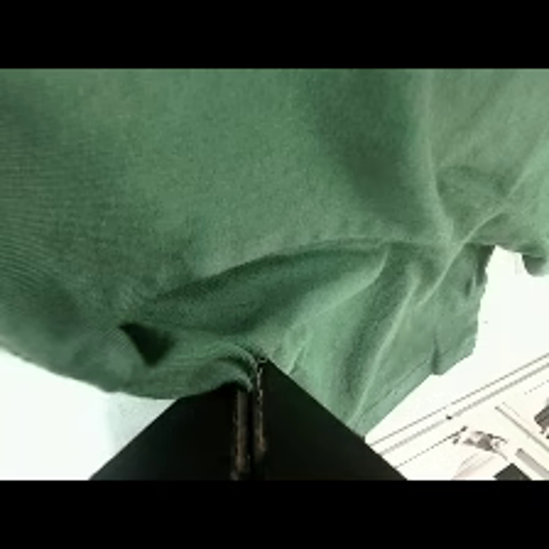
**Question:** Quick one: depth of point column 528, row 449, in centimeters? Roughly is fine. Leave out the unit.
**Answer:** 38

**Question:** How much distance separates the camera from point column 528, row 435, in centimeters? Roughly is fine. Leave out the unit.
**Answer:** 38

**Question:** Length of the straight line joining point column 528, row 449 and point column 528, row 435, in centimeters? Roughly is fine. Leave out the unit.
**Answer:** 1

